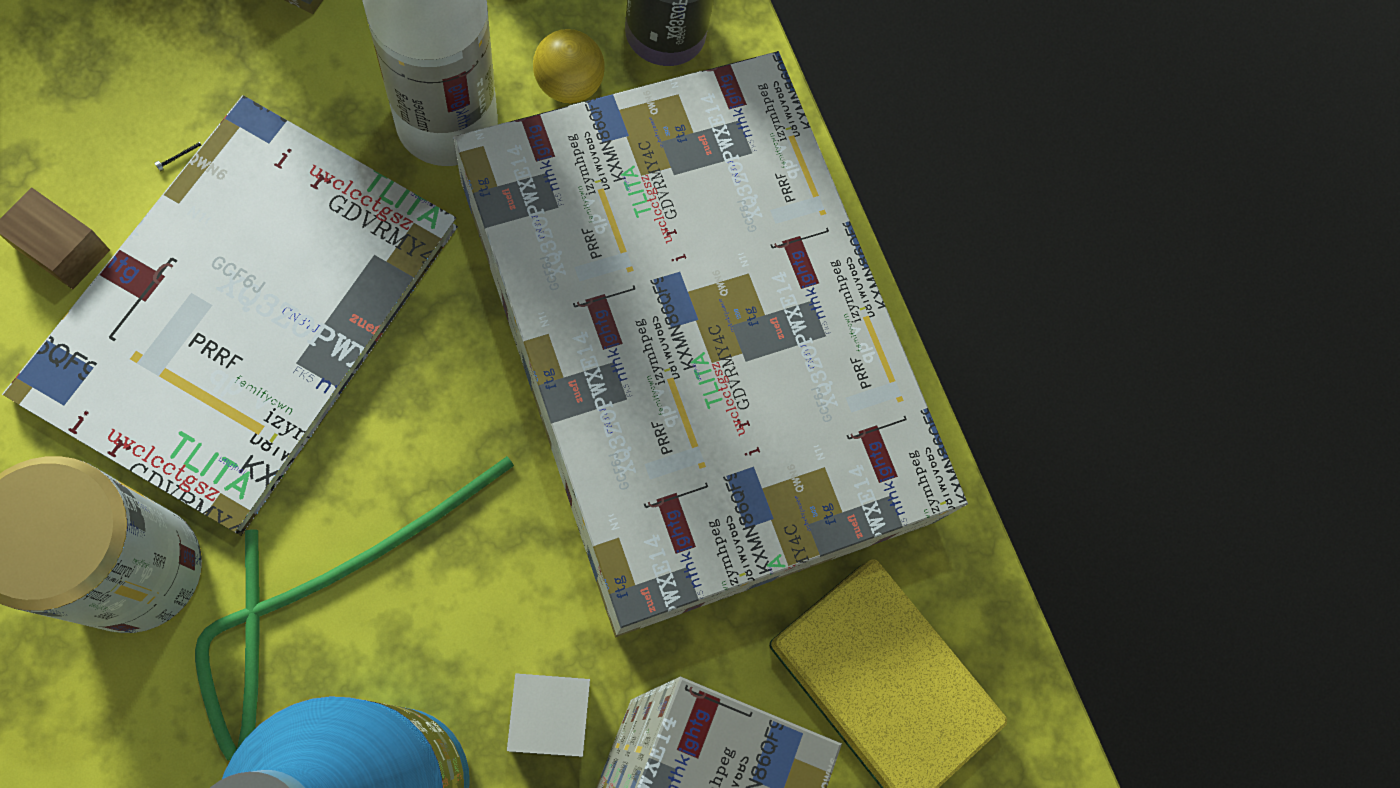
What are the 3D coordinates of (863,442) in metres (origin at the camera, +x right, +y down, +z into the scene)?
(0.086, 0.025, 0.620)

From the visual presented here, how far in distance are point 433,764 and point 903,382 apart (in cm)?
31.5

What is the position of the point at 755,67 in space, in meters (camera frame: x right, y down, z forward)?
(0.032, -0.186, 0.674)

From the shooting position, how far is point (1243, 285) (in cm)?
155.6

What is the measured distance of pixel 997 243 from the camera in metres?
1.531

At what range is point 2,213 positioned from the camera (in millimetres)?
659

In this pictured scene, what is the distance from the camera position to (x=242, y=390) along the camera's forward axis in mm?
634

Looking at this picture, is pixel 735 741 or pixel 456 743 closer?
pixel 735 741

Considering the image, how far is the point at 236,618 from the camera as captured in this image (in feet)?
1.994

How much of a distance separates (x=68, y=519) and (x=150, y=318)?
16.9 cm

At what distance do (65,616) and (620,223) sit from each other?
1.064 ft

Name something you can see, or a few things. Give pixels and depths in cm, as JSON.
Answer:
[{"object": "sponge", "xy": [888, 682], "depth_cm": 61.9}, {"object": "can", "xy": [91, 548], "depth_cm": 49.9}]

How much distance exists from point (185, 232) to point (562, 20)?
25.7 centimetres

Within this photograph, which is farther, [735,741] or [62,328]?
[62,328]

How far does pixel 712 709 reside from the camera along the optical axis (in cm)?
37.5

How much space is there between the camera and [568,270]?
627 mm

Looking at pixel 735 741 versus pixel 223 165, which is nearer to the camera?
pixel 735 741

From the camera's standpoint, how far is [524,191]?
0.636 metres
